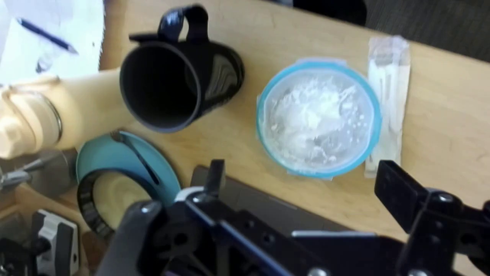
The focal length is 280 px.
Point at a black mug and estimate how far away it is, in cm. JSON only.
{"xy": [160, 86], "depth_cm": 37.9}
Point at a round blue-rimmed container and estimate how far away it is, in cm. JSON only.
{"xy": [318, 119], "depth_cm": 39.7}
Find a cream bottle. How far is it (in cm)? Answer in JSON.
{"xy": [88, 107], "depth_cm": 35.3}
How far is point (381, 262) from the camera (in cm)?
8.3
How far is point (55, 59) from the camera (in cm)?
51.8
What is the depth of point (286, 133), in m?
0.412
